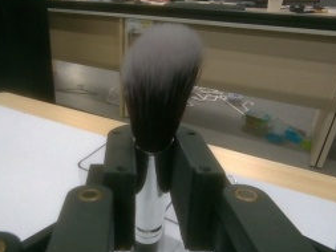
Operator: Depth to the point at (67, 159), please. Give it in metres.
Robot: 0.425
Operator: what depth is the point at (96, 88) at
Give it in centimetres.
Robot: 244.5
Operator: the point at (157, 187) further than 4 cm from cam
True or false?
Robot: True.
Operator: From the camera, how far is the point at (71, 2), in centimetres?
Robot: 127.6
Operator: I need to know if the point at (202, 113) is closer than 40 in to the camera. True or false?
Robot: False.
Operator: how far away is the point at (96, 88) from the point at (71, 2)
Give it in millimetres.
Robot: 1208
